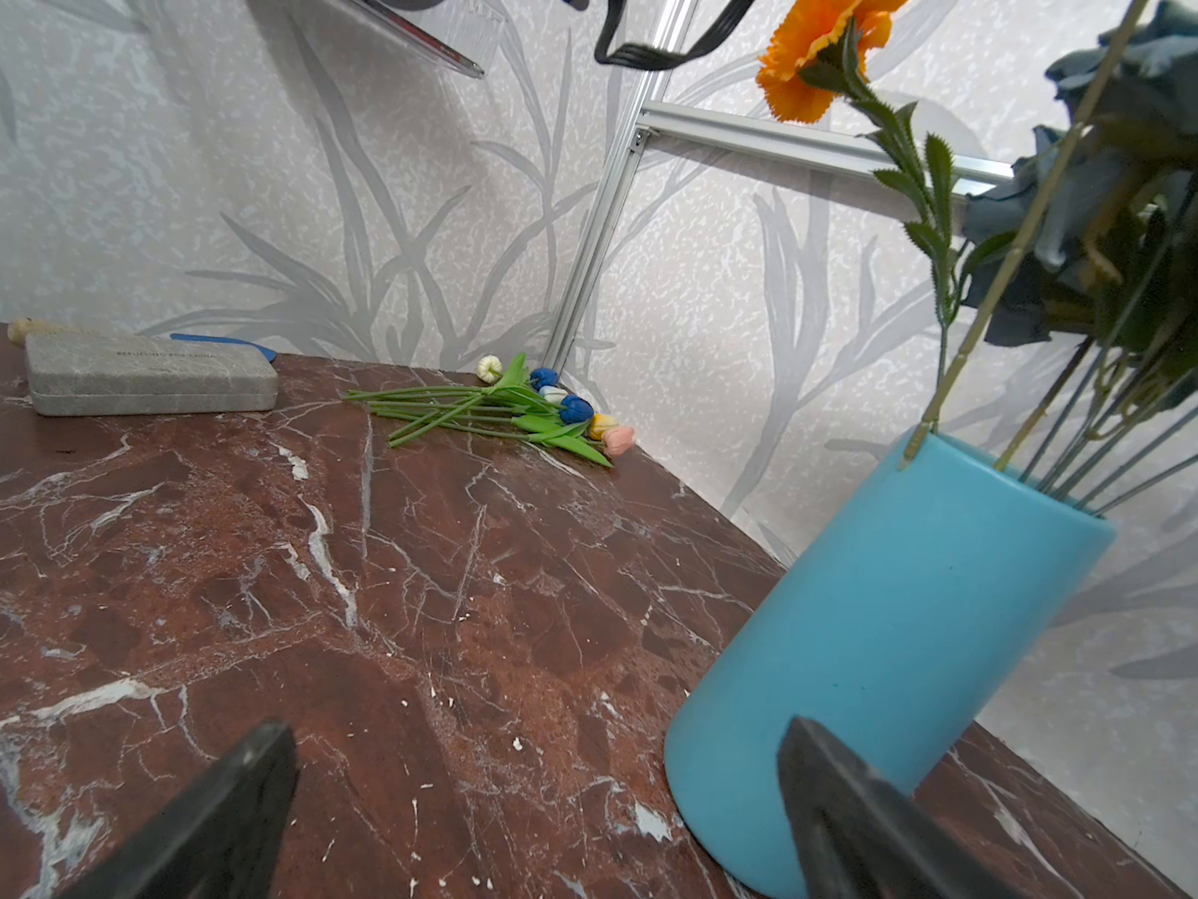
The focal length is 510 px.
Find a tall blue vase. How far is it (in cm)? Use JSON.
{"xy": [892, 631], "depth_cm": 20.1}
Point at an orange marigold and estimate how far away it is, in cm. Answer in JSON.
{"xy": [792, 48], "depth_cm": 26.4}
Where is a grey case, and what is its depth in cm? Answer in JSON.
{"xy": [88, 372], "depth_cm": 36.7}
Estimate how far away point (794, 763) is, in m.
0.088
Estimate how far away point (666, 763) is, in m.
0.287
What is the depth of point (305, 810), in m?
0.217
